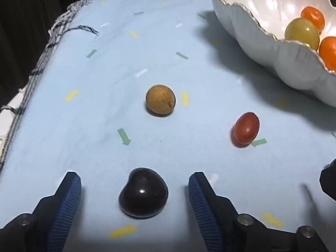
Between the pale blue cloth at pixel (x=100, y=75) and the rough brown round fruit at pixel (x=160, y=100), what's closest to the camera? The rough brown round fruit.
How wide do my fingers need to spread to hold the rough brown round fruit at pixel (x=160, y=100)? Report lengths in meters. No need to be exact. About 0.02 m.
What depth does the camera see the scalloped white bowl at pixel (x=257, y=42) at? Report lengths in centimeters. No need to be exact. About 16 cm.
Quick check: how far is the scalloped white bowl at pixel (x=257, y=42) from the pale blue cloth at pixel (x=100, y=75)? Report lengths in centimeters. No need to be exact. About 14 cm.
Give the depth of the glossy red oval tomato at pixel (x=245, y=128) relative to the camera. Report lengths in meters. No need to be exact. About 0.15 m.
